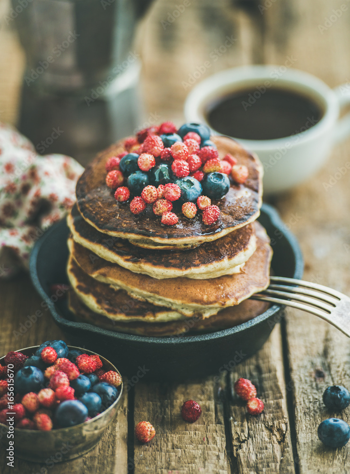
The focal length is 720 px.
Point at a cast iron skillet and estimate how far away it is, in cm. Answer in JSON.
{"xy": [164, 348], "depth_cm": 37.9}
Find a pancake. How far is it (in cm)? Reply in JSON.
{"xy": [182, 287], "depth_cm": 38.6}
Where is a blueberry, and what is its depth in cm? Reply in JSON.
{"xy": [71, 413], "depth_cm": 34.8}
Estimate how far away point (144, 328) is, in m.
0.396
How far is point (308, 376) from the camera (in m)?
0.422
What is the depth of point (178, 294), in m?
0.384
